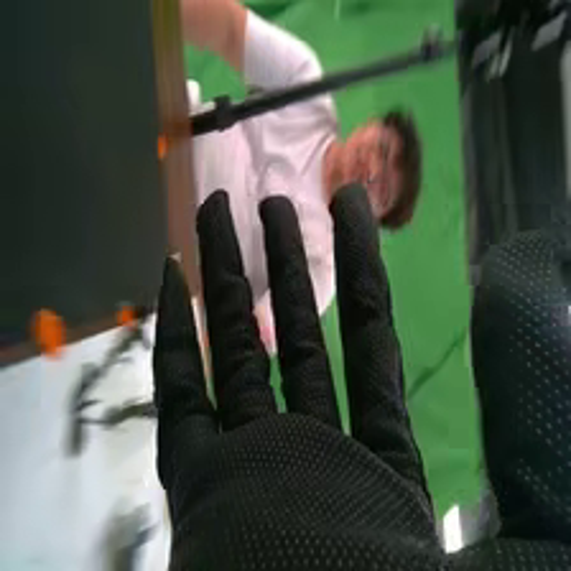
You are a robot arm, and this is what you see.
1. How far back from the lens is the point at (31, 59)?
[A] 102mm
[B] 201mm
[B] 201mm
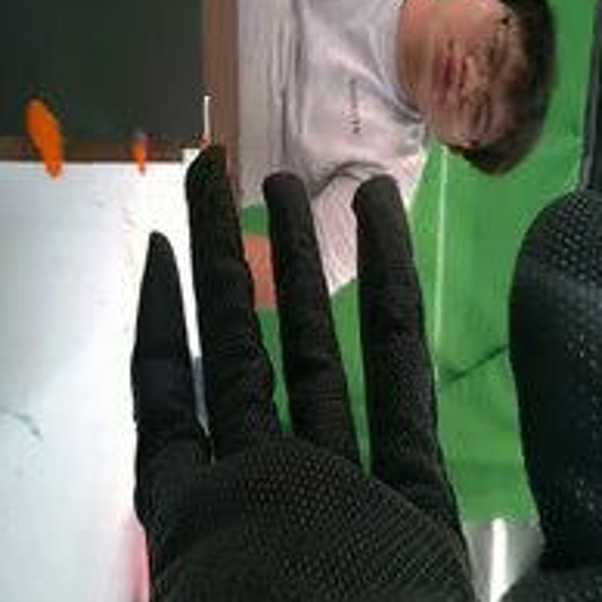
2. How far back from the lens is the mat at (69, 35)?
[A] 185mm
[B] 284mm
[A] 185mm
